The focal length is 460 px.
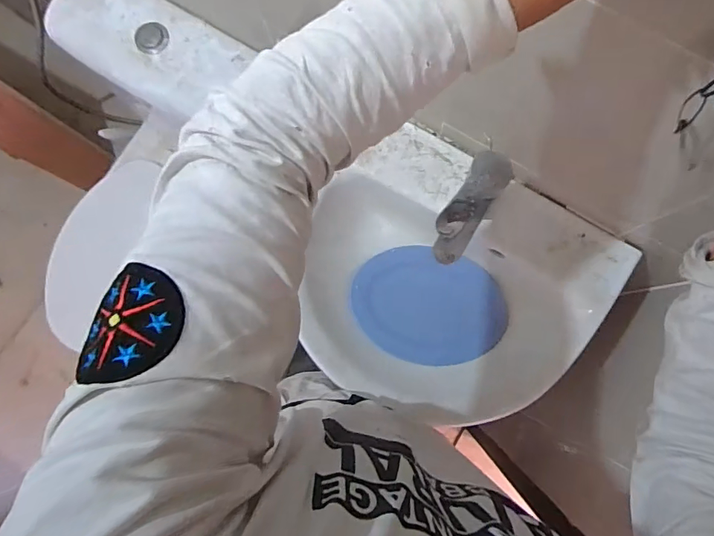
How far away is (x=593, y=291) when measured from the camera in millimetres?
639

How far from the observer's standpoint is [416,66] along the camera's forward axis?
25.1cm

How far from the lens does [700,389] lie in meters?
0.335

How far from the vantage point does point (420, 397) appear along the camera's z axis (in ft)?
2.119

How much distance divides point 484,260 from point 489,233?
0.082m

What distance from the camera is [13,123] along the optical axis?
1.144 meters

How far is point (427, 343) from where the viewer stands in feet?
2.509

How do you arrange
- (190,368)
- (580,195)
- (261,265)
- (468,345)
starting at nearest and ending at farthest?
(190,368) < (261,265) < (580,195) < (468,345)

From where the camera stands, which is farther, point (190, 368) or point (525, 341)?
point (525, 341)

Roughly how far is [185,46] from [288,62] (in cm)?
64.1

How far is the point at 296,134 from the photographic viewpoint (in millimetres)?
251

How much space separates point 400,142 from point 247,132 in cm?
46.9

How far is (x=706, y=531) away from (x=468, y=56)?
1.136ft

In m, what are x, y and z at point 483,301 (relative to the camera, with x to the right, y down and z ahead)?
(0.209, 0.055, 0.742)

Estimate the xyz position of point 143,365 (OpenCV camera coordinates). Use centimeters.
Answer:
(-8.7, 4.0, 19.7)

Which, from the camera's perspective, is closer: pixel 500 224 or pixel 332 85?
pixel 332 85

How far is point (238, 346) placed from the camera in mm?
219

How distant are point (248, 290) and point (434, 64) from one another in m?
0.159

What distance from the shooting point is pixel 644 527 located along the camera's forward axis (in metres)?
0.354

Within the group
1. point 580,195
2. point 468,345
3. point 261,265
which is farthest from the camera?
point 468,345

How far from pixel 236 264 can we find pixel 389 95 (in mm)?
125

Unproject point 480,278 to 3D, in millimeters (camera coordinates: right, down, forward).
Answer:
(204, 18, 742)

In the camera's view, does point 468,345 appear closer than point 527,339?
No
